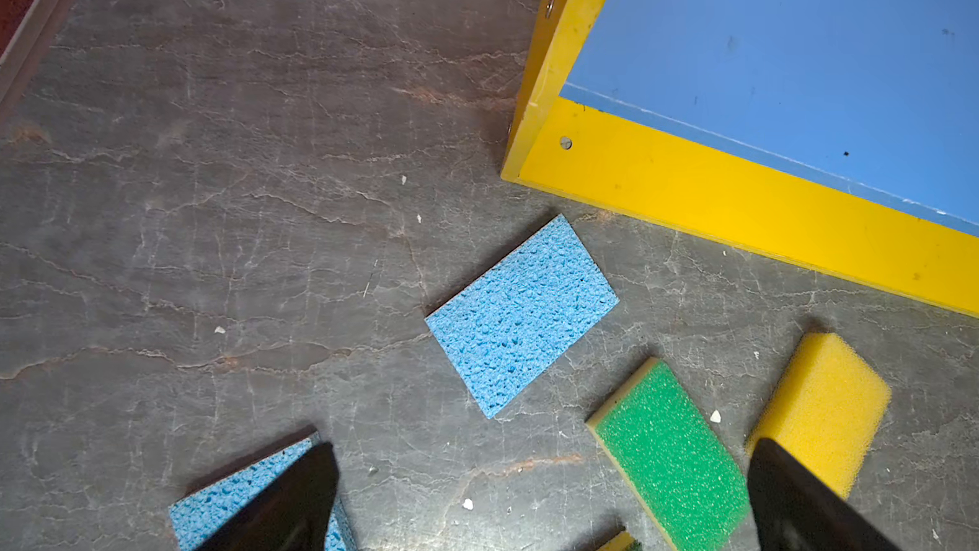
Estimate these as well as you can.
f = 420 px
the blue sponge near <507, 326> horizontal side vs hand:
Left.
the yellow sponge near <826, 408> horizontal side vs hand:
Right.
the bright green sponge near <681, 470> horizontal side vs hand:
Right.
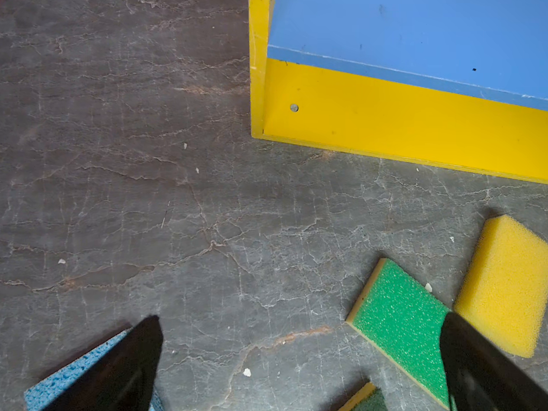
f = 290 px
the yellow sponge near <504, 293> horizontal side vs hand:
Right.
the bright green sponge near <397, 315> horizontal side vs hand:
Right.
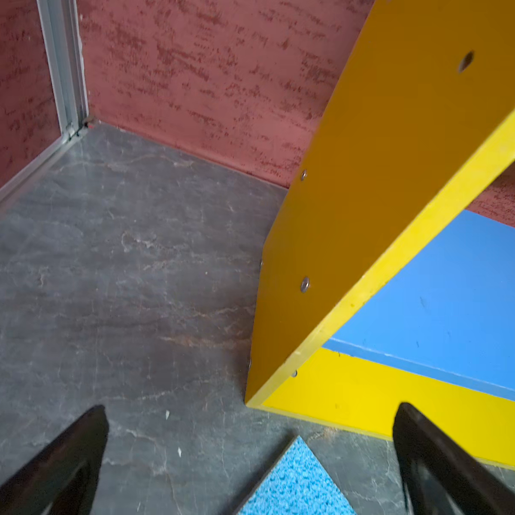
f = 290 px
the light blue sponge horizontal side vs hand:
Right.
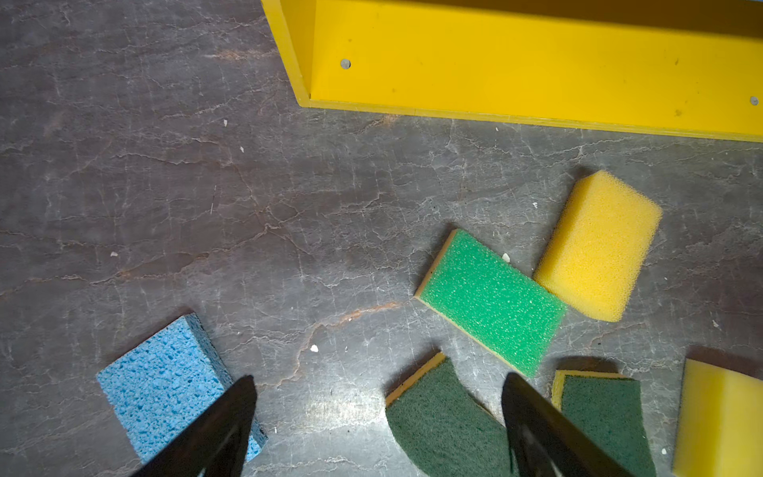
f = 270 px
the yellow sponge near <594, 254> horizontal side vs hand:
Right.
